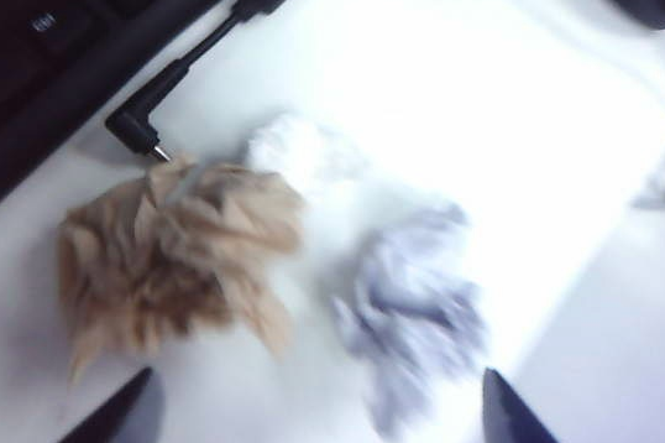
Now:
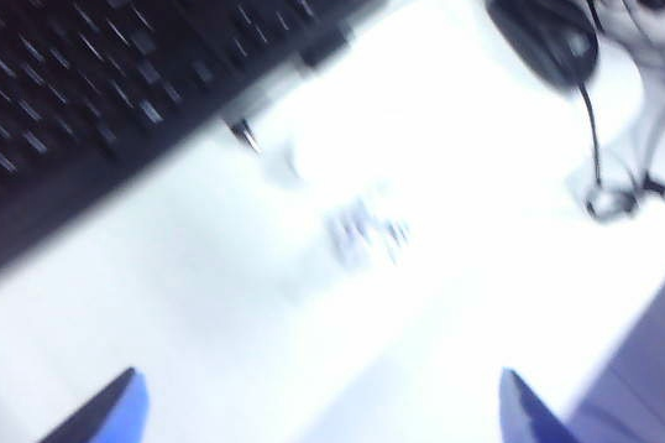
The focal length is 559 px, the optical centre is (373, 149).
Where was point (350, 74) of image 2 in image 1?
[328, 15]
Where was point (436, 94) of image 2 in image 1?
[468, 40]
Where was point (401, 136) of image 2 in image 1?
[421, 117]
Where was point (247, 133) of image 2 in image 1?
[157, 137]
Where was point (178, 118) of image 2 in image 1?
[10, 129]
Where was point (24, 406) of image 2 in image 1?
out of view
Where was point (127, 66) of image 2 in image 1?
out of view
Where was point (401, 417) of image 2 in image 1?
out of view
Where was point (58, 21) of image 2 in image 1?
out of view
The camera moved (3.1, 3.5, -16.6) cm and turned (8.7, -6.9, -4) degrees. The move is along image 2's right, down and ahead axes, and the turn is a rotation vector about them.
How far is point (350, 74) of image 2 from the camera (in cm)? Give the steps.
Match in image 1: (328, 15)
Lens distortion: small
Corrected for the turn = (328, 15) rotated by (-8.7, 6.9, 4) degrees = (402, 102)
Disparity in x = 402 - 350 = 52 px
Pixels from centre = 402 - 373 = 29 px
Depth = (focal length × move right - pixels from centre × move ahead) / disparity = (559 × 3.1 - 29 × (-16.6)) / 52 = (1732.9 - (-481.4)) / 52 = 2214.3 / 52 = 42.6 cm
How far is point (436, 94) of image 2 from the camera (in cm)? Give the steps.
Match in image 1: (468, 40)
Lens distortion: small
Corrected for the turn = (468, 40) rotated by (-8.7, 6.9, 4) degrees = (541, 134)
Disparity in x = 541 - 436 = 105 px
Pixels from centre = 541 - 373 = 168 px
Depth = (focal length × move right - pixels from centre × move ahead) / disparity = (559 × 3.1 - 168 × (-16.6)) / 105 = (1732.9 - (-2788.8)) / 105 = 4521.7 / 105 = 43.1 cm
